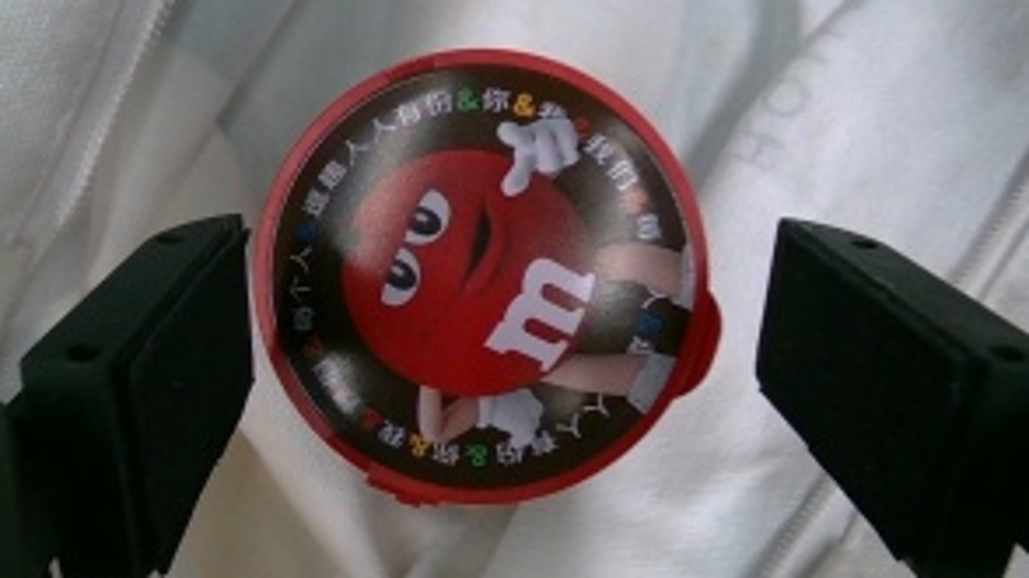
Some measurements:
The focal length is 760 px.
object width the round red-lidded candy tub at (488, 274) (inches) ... 2.5
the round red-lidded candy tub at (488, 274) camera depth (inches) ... 4.1
